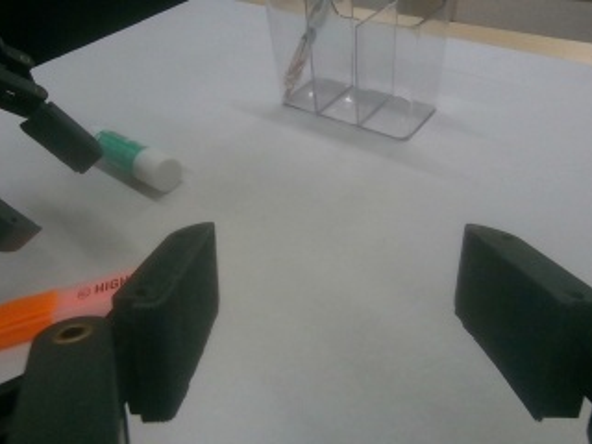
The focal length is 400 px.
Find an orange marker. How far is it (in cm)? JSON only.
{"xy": [13, 320], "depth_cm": 21.1}
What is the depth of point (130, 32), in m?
0.55
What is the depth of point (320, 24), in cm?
28.6
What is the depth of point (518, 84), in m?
0.35
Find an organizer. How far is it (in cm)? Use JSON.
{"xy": [359, 49], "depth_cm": 27.9}
